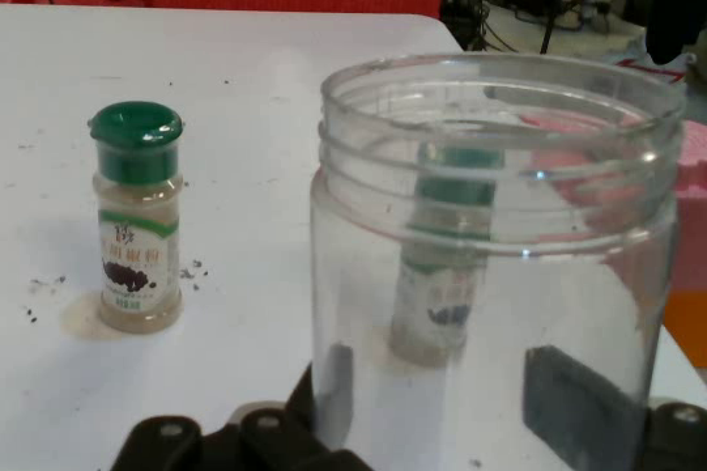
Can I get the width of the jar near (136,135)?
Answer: Probably around 0.033 meters.
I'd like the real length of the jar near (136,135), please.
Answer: Roughly 0.106 meters.
